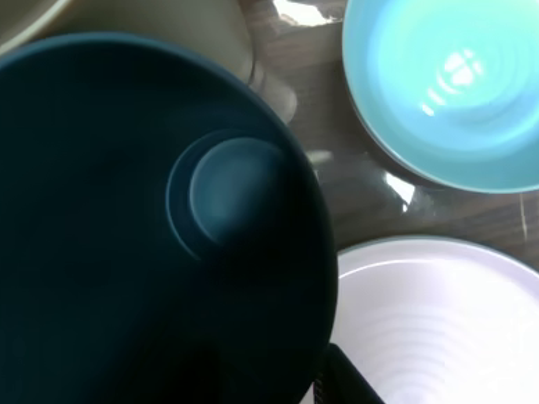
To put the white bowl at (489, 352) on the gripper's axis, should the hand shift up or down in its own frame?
Down
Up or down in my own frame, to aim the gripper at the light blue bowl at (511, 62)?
Up
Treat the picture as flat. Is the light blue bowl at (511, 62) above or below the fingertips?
Above
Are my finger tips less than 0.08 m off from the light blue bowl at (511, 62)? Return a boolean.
False
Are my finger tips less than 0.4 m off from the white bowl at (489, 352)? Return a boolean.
True
